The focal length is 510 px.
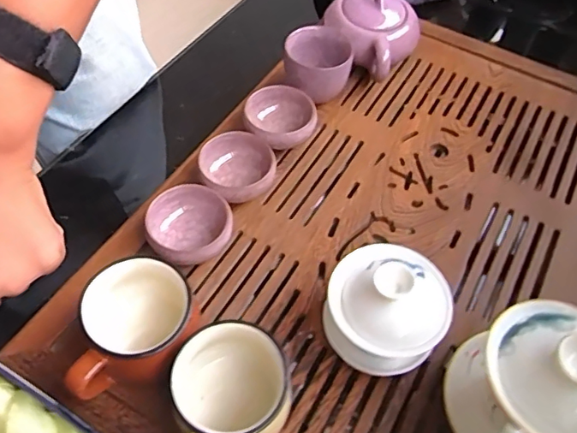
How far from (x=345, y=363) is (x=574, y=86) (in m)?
0.41

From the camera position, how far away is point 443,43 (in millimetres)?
582

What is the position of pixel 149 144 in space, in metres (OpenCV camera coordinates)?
(-0.147, -0.076, 0.541)

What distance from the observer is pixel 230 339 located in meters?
0.32

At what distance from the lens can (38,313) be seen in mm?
377

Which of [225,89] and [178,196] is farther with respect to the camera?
[225,89]

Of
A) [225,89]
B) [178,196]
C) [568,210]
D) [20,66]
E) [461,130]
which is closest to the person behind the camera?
[20,66]

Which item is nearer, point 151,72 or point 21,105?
point 21,105

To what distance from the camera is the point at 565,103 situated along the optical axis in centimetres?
54.3

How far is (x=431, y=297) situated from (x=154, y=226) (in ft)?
0.72

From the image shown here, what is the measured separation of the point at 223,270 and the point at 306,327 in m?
0.08

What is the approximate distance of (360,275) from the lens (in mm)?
349

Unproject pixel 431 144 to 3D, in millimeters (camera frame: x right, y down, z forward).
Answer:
(138, -70, 496)

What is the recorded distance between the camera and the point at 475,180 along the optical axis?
473 mm

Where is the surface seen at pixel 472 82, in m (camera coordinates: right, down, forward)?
(0.197, -0.144, 0.550)

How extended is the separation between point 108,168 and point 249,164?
168mm

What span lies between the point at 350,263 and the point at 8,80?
0.23m

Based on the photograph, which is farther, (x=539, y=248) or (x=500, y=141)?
(x=500, y=141)

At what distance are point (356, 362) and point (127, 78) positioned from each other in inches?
13.22

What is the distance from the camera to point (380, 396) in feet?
1.16

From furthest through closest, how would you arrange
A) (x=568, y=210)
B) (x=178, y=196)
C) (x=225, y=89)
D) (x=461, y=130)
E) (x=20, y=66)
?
(x=225, y=89), (x=461, y=130), (x=568, y=210), (x=178, y=196), (x=20, y=66)

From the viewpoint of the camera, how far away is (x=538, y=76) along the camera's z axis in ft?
1.83

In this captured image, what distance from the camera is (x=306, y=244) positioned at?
0.42 m
